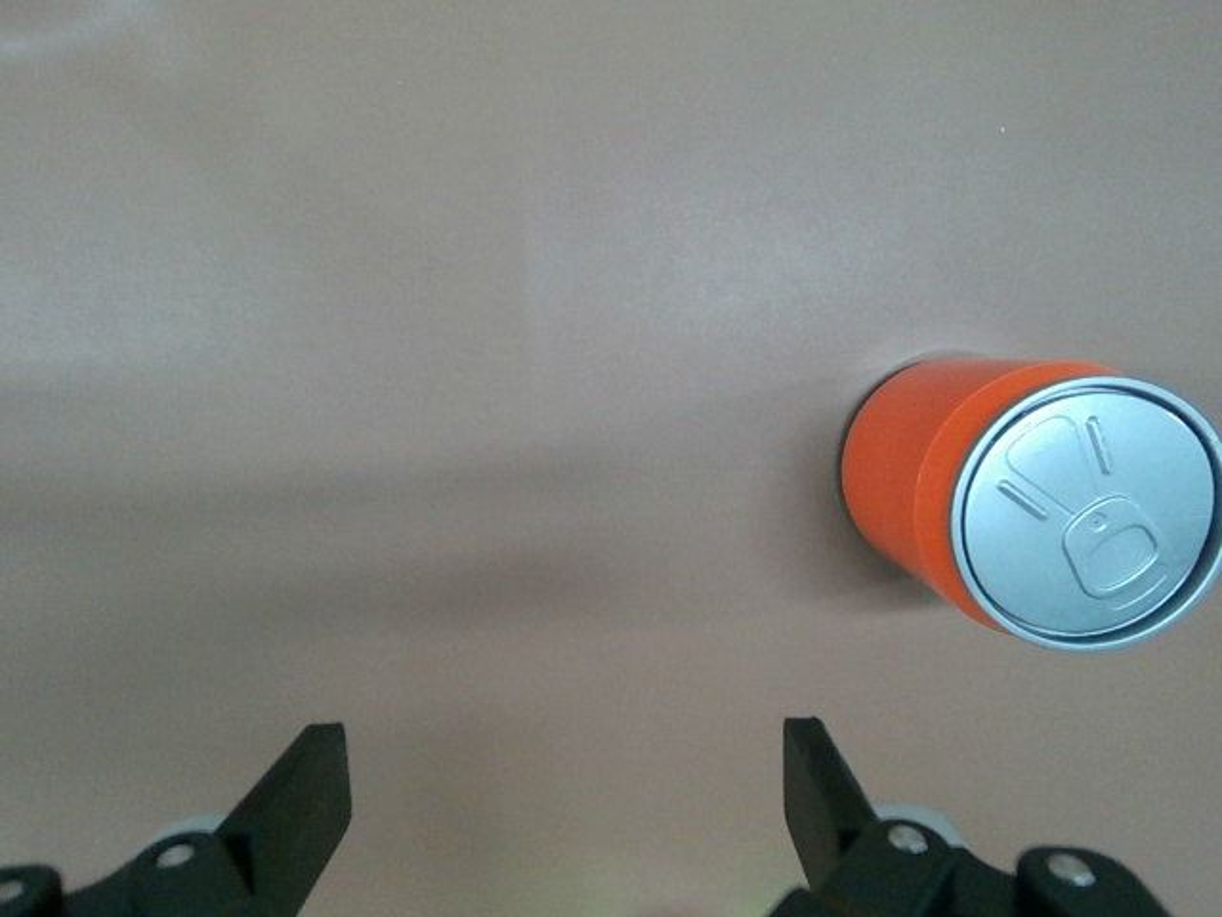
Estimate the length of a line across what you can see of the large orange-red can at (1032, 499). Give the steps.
True size ~ 16.6 cm
Endpoints: (1026, 637), (1038, 364)
Size in the image = sqrt((1038 - 1026)**2 + (637 - 364)**2) = 273 px
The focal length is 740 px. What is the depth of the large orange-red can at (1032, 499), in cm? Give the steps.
Depth = focal length * true size / size in the image = 740 * 16.6 / 273 = 45.0 cm
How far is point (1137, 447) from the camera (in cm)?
42.7
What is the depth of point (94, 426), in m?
0.65
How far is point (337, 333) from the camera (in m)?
0.63
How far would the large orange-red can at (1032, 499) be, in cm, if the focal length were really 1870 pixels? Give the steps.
Depth = focal length * true size / size in the image = 1870 * 16.6 / 273 = 113.7 cm
